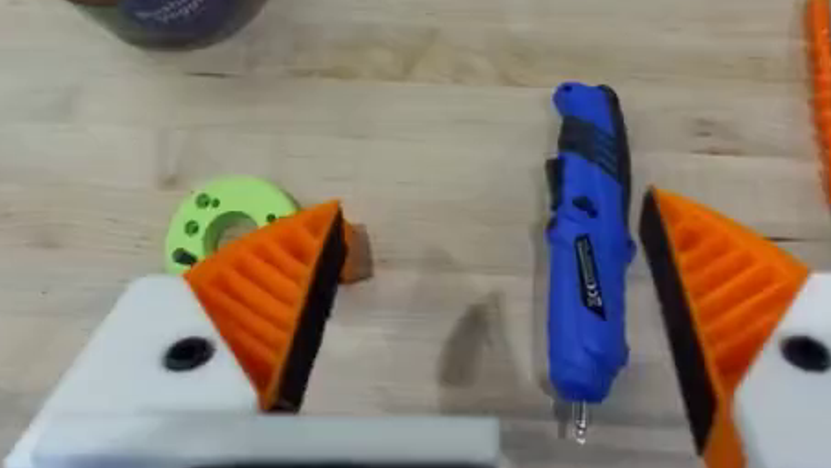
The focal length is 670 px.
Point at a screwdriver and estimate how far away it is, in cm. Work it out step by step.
Location: (586, 228)
Endpoints: (589, 85), (589, 402)
Size in pixels = 402 - 85 = 317 px
Physical size ~ 20.0 cm
Depth = focal length * physical size / size in pixels = 670 * 20.0 / 317 = 42.3 cm
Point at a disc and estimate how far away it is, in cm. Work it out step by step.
Location: (222, 217)
Endpoints: (165, 242), (274, 185)
Size in pixels = sqrt((274 - 165)**2 + (242 - 185)**2) = 123 px
Physical size ~ 7.9 cm
Depth = focal length * physical size / size in pixels = 670 * 7.9 / 123 = 43.0 cm
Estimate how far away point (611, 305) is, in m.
0.40
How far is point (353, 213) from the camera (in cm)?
46.2
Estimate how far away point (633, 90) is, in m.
0.48
